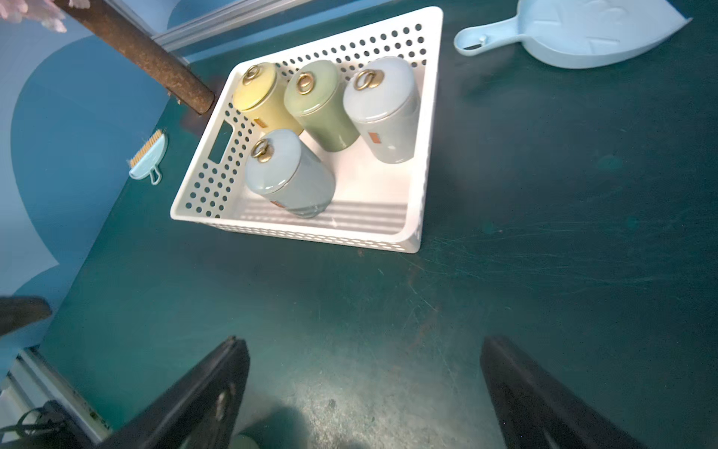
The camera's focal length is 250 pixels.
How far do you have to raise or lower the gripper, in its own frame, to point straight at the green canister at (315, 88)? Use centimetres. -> up by 7.9
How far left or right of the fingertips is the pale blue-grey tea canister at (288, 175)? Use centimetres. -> left by 8.4
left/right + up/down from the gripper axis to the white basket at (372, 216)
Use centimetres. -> right by 1.1, down by 5.5
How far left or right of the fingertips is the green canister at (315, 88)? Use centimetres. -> left by 5.9
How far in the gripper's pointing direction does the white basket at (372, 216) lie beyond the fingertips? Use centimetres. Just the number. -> 22.0
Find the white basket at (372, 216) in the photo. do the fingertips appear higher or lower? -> lower
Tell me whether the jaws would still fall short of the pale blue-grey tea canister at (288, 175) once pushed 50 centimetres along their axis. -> no
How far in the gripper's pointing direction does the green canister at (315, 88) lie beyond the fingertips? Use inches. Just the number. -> 10.7
